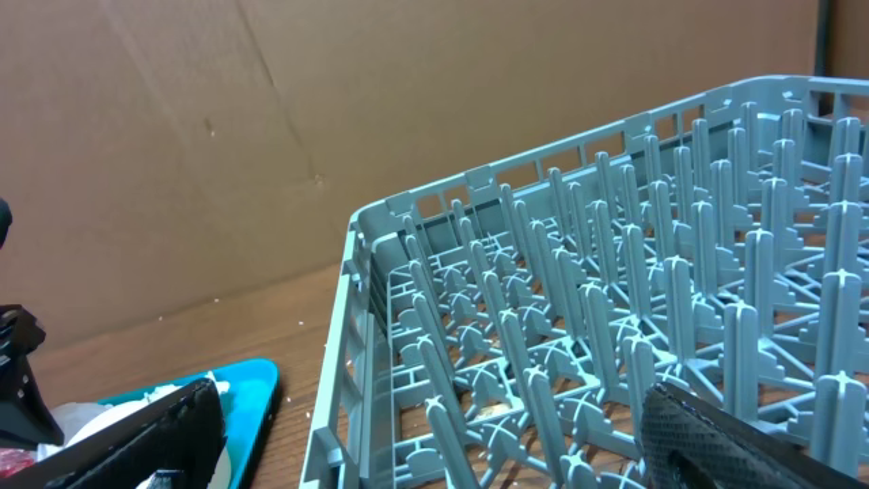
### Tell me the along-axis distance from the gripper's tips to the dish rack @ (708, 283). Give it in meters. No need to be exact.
0.22 m.

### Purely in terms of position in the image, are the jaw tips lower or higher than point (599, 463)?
Higher.

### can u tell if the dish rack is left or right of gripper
Right.

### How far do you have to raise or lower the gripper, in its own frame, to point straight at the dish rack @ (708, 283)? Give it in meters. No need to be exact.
Down: 0.09 m.

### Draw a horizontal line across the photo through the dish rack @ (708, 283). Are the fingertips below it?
Yes.

